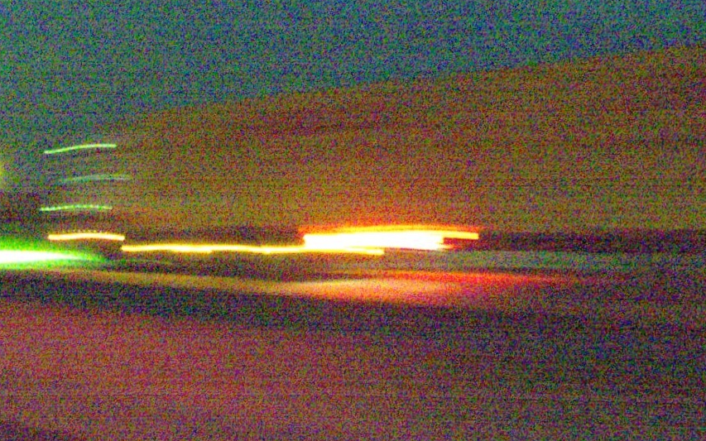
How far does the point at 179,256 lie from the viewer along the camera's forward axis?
20.0 metres

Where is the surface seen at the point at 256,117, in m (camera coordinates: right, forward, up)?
(-2.17, 18.59, 2.27)

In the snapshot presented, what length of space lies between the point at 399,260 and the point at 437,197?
4.91 feet

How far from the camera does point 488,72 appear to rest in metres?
16.0

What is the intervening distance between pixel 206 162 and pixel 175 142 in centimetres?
120

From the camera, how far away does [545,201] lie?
15.5 metres

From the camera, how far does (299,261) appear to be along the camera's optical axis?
1833cm

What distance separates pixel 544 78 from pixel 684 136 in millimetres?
2423

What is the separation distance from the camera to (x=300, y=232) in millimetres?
19101

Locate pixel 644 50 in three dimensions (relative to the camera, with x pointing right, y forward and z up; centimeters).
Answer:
(462, 1466, 270)

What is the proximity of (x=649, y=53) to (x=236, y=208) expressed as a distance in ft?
29.1

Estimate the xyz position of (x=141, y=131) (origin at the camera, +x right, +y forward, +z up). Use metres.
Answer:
(-5.36, 20.51, 2.21)

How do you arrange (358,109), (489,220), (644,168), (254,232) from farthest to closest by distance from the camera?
(254,232) → (358,109) → (489,220) → (644,168)

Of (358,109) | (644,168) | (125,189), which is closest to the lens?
(644,168)

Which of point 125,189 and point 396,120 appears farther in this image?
point 125,189

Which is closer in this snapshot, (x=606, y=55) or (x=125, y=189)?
(x=606, y=55)

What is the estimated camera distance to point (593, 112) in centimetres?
1505

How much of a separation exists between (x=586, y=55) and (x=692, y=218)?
311cm

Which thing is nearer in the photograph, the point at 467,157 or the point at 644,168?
the point at 644,168

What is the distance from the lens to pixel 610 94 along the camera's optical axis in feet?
48.9

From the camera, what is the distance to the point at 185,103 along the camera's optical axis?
19.6 m

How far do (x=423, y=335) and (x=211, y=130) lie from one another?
13786mm

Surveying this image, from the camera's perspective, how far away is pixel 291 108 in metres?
18.1
